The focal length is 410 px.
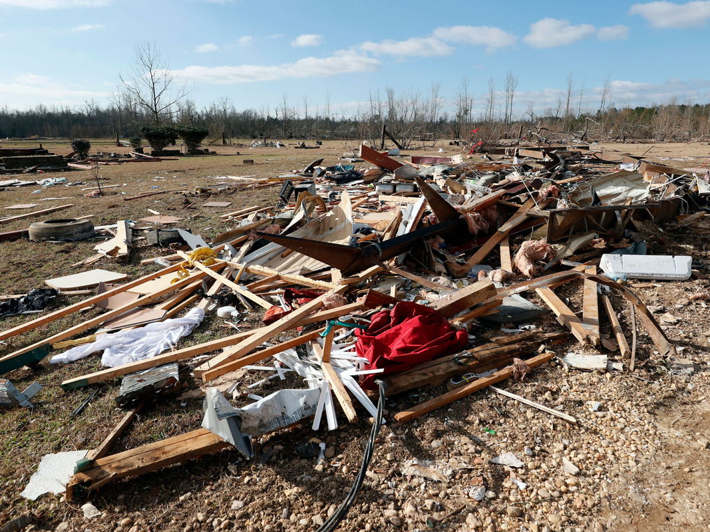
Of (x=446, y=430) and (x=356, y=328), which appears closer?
(x=446, y=430)

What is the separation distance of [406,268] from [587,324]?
2470 mm

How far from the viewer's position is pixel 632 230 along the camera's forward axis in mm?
6410

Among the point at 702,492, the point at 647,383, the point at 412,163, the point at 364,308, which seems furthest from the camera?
the point at 412,163

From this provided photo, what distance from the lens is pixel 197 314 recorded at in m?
4.76

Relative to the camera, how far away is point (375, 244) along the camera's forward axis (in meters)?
5.22

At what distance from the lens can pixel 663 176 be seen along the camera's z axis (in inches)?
307

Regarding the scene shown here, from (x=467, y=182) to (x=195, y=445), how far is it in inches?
341

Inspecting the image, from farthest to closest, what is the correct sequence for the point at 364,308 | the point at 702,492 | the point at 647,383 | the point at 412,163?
the point at 412,163 > the point at 364,308 > the point at 647,383 > the point at 702,492

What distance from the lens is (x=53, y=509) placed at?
8.12ft

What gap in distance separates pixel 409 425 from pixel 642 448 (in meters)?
1.54

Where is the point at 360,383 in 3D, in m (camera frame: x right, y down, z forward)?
(0.05, 0.94, 3.32)

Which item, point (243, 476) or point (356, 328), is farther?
point (356, 328)

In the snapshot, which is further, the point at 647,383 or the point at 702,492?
the point at 647,383

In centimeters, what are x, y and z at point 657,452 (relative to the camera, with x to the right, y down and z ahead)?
(197, 122, 262)

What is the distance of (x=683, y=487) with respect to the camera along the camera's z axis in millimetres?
2346

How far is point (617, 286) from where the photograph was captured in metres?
3.88

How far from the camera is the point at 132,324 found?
184 inches

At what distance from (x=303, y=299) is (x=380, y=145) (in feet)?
94.7

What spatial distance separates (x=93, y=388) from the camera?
3.61 m

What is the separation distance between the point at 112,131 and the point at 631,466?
228 feet

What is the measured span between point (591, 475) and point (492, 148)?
2136cm

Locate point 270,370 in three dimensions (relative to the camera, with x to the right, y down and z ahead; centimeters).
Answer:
(-76, 94, 374)
